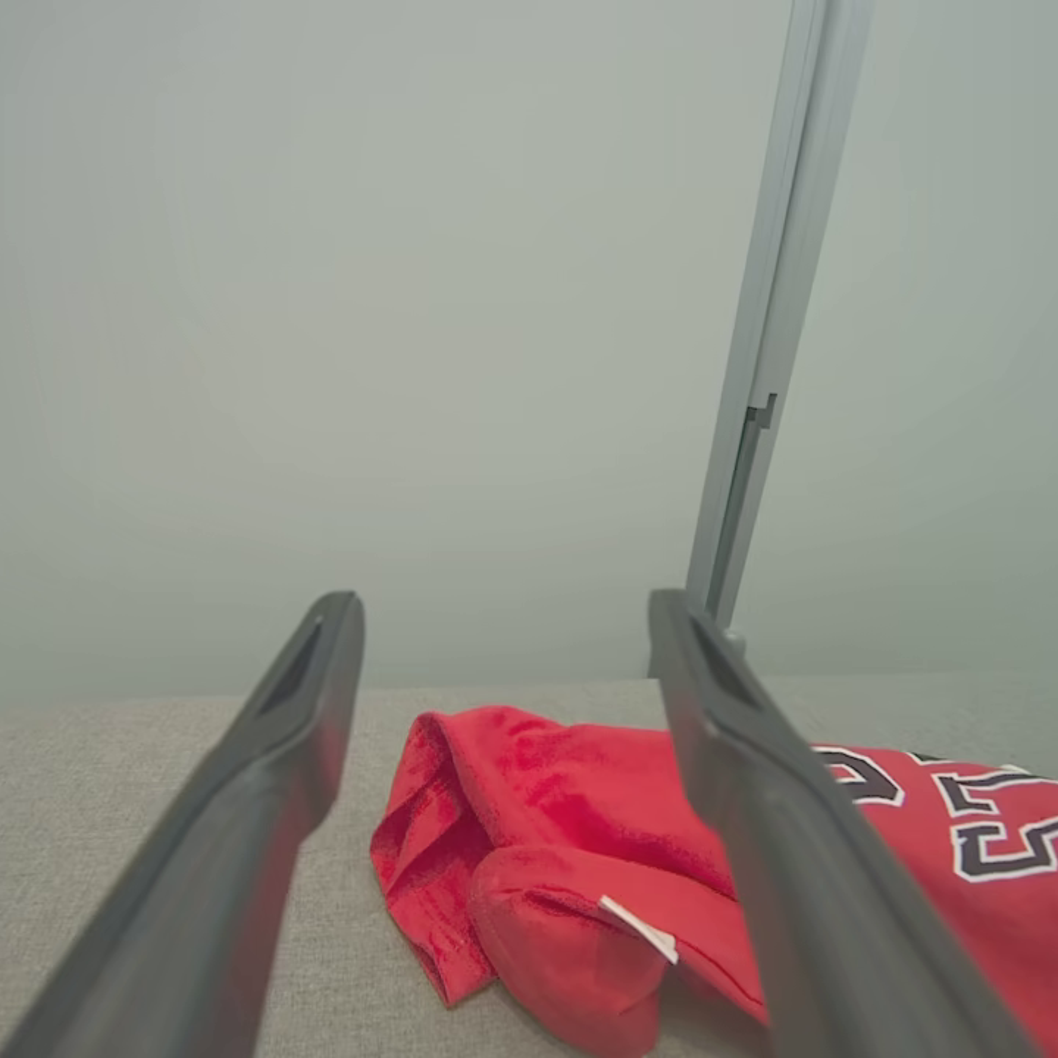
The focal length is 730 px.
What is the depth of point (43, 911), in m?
0.273
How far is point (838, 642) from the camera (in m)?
0.829
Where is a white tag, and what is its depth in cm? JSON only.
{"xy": [657, 935], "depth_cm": 20.7}
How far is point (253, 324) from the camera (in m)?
0.592
